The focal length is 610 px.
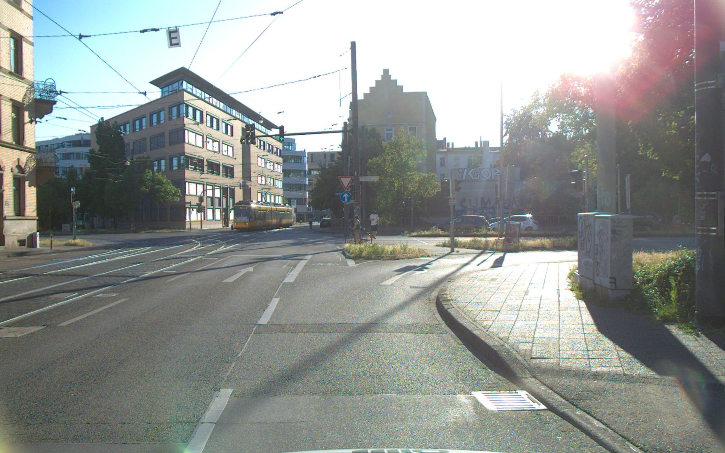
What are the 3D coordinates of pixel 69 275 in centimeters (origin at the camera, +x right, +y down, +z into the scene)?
(-838, 140, 1709)

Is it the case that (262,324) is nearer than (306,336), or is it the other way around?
(306,336)

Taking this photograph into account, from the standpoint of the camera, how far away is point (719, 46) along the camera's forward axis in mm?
7251

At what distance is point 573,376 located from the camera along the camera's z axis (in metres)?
5.86

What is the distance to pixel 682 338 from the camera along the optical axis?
694cm

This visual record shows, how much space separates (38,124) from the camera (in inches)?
1286

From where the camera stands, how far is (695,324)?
753 centimetres

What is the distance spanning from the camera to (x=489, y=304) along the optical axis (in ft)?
33.5

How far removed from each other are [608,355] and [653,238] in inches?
1183

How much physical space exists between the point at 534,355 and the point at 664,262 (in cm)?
425

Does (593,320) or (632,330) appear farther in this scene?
(593,320)

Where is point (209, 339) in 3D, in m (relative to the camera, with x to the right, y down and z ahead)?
(-2.05, 1.44, 7.84)

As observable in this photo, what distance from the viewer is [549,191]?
5474 centimetres

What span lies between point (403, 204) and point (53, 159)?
106 ft

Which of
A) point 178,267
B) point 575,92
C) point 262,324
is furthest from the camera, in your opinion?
point 575,92

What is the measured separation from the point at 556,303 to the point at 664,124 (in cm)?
1532

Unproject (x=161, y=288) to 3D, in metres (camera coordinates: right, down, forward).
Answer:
(-4.53, 1.37, 13.33)

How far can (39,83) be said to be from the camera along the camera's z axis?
3365 cm

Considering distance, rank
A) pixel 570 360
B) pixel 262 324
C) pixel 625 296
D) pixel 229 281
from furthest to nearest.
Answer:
pixel 229 281
pixel 625 296
pixel 262 324
pixel 570 360

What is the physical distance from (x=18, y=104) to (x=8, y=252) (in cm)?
764

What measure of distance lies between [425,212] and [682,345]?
5343cm

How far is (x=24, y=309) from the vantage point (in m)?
10.5
